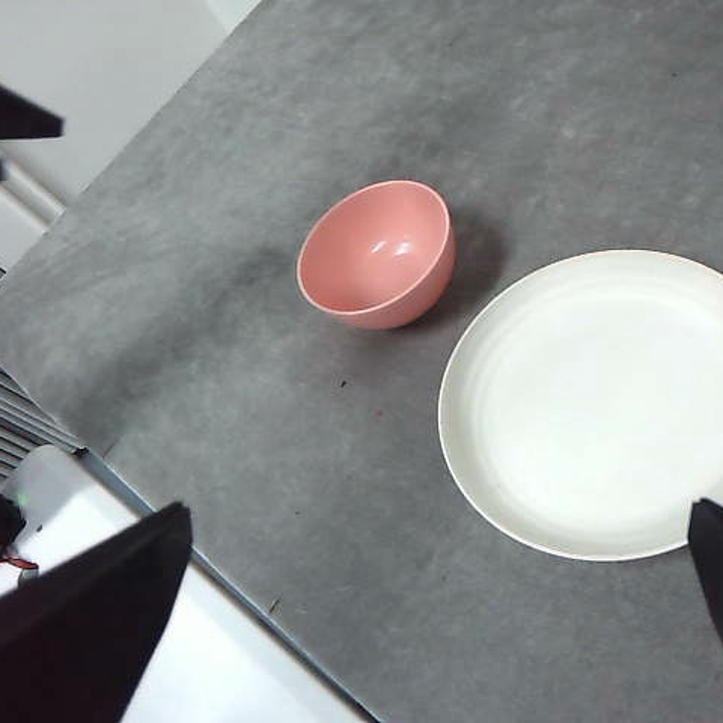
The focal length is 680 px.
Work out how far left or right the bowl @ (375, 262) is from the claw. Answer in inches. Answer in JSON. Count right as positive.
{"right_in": -2.0}

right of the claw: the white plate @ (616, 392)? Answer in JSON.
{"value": true}

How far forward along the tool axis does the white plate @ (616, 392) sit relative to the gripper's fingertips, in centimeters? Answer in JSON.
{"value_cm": 27.5}

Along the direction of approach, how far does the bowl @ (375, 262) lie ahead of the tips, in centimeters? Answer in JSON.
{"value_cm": 43.0}

